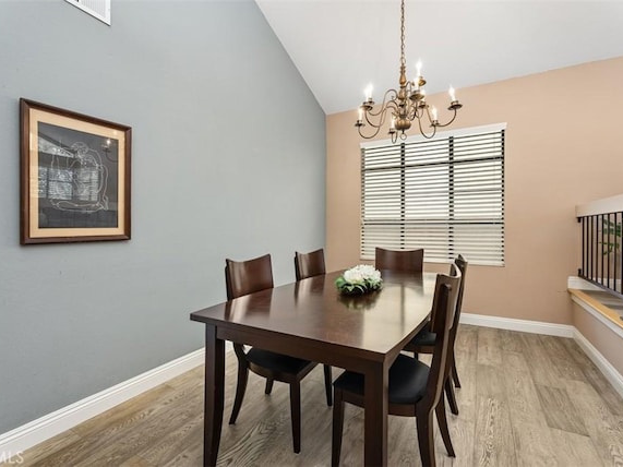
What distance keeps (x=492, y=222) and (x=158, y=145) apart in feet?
11.5

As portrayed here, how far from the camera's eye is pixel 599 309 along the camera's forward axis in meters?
2.58

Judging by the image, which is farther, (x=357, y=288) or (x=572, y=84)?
(x=572, y=84)

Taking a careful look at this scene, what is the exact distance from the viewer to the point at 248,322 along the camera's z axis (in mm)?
1313

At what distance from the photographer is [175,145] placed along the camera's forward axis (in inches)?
94.9

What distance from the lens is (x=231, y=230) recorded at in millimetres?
2960

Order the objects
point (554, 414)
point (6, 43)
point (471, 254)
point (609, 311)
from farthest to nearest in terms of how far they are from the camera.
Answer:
point (471, 254)
point (609, 311)
point (554, 414)
point (6, 43)

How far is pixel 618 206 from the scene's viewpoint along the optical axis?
92.7 inches

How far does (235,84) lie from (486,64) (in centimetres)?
270

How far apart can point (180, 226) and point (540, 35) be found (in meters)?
3.79

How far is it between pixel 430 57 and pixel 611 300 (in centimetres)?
293

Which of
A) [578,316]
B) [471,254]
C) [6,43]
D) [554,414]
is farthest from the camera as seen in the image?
[471,254]

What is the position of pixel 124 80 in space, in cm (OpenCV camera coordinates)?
(-123, -101, 206)

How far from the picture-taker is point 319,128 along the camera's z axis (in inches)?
176

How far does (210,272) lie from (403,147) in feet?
9.52

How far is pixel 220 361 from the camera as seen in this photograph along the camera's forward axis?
141 centimetres

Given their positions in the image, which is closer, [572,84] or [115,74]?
[115,74]

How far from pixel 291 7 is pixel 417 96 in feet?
7.19

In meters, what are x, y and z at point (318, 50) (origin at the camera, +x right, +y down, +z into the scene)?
(0.07, -2.15, 3.73)

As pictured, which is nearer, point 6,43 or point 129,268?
point 6,43

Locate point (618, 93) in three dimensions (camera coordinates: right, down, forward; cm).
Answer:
(297, -136, 313)

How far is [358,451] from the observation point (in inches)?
64.4

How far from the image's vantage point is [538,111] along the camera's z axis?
11.3 feet
